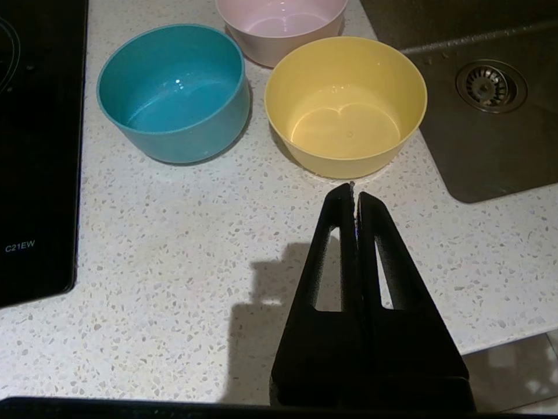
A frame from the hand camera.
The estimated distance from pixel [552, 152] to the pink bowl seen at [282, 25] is 16.7 inches.
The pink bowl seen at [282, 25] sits 15.2 inches from the camera.
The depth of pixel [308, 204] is 11.3 inches.
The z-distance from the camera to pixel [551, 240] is 9.6 inches.
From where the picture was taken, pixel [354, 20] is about 14.5 inches away.
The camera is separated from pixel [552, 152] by 20.1 inches.
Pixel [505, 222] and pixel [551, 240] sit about 1.3 inches from each other.
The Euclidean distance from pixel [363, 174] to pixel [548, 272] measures 5.7 inches.
